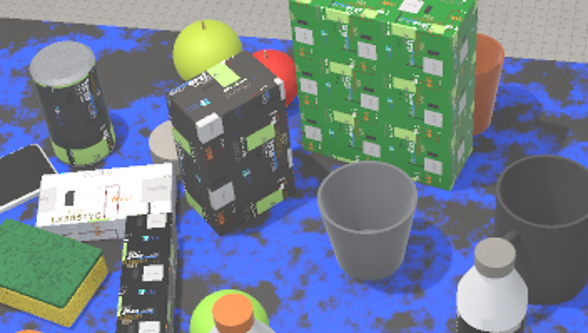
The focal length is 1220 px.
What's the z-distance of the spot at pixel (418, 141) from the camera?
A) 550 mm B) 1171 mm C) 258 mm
B
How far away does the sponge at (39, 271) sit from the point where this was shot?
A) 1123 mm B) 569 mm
A
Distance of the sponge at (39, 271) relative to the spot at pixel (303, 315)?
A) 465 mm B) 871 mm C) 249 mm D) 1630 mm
C
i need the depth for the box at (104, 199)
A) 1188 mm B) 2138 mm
A
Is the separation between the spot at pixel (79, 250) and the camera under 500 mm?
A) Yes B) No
B
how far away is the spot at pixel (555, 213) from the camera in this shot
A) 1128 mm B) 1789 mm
A
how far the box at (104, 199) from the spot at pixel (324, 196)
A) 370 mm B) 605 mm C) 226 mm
C
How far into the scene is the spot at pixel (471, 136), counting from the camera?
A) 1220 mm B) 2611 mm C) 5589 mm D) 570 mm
A
